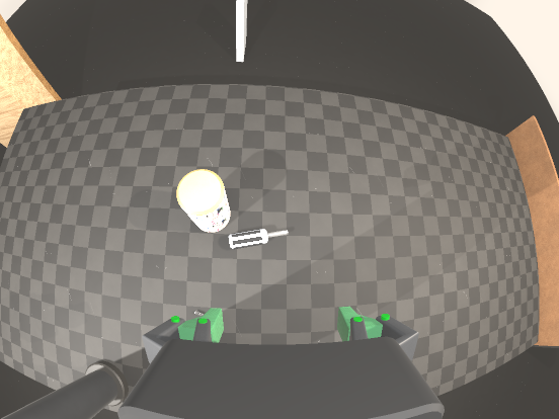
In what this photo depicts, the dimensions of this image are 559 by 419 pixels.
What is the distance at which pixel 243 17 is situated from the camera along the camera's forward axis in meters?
1.074

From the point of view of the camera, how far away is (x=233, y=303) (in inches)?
15.85

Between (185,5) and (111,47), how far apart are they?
0.719 meters

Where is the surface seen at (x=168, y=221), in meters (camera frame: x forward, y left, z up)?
(0.428, 0.199, -0.021)

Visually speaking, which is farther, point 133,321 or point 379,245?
point 379,245

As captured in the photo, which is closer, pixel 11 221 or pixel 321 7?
pixel 11 221

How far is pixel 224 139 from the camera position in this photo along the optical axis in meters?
0.486

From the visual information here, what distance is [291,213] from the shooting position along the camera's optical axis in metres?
0.458

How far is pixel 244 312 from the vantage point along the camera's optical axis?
400 millimetres

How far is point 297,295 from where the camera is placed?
16.47 inches

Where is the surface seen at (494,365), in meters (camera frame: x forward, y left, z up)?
(0.403, -0.559, -0.407)

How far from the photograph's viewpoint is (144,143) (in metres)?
0.466

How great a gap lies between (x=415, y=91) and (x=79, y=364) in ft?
7.064

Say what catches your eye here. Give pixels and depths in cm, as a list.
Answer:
- screwdriver (252, 238): 41.2 cm
- can (205, 199): 32.2 cm

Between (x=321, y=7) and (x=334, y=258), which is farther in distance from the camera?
(x=321, y=7)

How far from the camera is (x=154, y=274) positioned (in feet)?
1.307

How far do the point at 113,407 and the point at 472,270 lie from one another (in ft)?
2.686

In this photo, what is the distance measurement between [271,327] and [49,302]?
1.513ft
